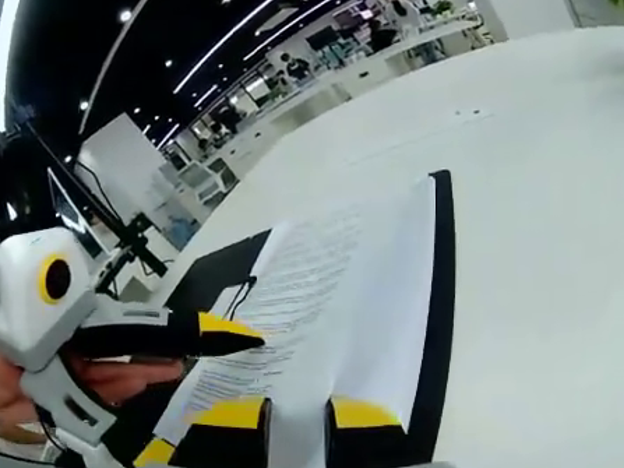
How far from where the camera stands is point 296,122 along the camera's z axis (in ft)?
9.440

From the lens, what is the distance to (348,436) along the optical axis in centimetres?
7.7

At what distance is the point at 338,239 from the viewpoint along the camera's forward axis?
28.8 cm

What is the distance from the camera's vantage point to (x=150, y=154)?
4.169 m

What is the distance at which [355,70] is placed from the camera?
2.043m

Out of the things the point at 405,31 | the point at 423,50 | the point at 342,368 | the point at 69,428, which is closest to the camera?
the point at 69,428

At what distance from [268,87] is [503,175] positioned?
5805mm

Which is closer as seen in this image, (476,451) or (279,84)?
(476,451)

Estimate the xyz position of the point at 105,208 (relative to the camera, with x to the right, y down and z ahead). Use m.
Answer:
(-0.524, -0.082, 0.622)

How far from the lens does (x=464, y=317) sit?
0.154 m

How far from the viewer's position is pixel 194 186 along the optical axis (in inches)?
129.51

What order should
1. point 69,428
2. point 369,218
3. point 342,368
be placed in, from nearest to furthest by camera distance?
point 69,428 < point 342,368 < point 369,218

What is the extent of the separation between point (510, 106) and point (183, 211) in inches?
169.62

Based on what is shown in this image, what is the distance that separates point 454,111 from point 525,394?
1.369 ft

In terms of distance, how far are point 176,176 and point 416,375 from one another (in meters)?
3.842

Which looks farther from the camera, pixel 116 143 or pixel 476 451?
pixel 116 143

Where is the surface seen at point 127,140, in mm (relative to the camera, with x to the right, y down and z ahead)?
(-2940, -1636, 3979)

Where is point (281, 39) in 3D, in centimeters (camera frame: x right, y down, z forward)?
(-53.3, -400.3, 507.3)

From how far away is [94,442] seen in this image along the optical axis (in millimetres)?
82

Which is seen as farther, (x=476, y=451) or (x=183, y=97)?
(x=183, y=97)

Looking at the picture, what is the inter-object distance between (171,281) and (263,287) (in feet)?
1.213

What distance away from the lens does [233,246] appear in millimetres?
482

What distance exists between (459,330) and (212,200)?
11.467ft
